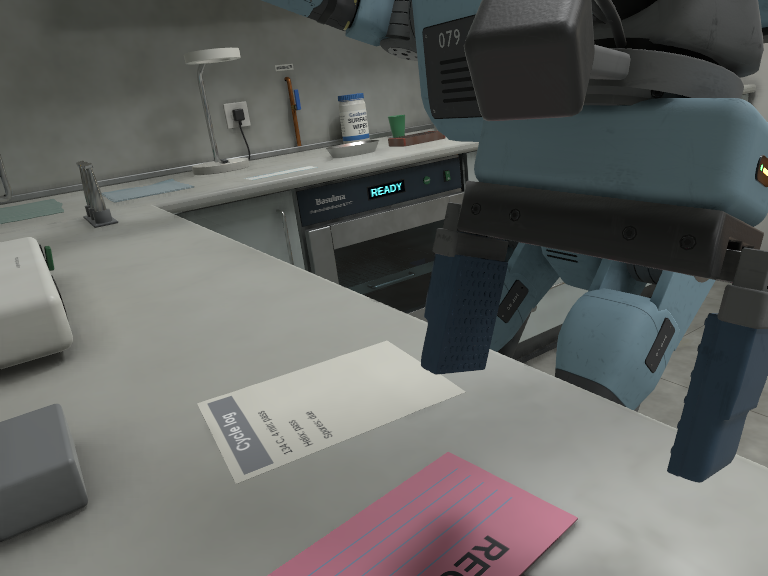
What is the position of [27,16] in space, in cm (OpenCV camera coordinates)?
(-101.7, -77.5, 166.1)

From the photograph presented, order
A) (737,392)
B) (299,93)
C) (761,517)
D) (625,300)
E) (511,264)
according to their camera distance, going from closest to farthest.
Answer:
(737,392) → (761,517) → (625,300) → (511,264) → (299,93)

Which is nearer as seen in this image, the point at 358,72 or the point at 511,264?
the point at 511,264

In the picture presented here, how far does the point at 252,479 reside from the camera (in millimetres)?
309

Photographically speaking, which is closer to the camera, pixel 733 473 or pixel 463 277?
pixel 463 277

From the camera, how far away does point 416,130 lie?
244.4 cm

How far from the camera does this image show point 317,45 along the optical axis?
2.146m

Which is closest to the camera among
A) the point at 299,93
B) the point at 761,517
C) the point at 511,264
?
the point at 761,517

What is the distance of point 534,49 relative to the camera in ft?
0.395

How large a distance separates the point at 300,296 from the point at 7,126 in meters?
1.570

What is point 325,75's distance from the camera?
7.176 ft

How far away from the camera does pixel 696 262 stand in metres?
0.173

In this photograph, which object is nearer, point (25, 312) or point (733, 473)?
point (733, 473)

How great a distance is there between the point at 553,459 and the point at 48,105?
6.262 feet

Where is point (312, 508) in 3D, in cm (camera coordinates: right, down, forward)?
(-3.5, 10.6, 28.1)

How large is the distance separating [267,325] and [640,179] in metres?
0.389

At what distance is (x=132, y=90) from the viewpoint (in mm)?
1846

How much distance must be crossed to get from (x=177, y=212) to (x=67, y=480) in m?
1.185

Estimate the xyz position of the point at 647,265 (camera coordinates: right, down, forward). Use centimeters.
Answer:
(8.3, -0.7, 18.3)

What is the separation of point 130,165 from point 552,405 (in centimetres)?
186.0

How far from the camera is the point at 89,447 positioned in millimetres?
359

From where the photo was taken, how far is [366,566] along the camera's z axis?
0.786 ft

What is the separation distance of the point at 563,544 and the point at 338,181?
1.493 m
